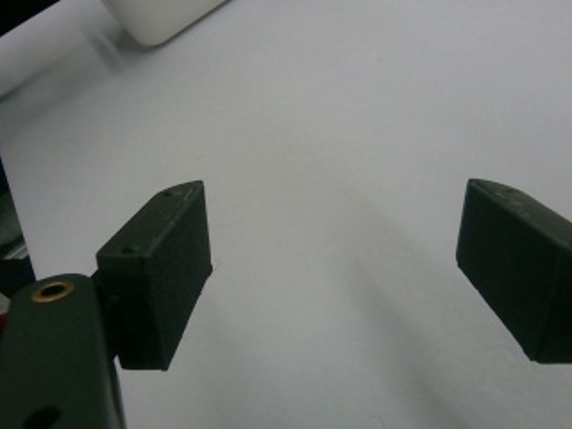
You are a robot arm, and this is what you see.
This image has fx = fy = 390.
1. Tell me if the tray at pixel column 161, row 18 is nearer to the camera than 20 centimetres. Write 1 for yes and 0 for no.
0
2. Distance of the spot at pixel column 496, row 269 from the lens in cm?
Approx. 8.8 centimetres
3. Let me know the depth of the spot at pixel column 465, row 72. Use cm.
Approx. 21.8 centimetres
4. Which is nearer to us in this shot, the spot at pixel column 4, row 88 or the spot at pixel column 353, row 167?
The spot at pixel column 353, row 167
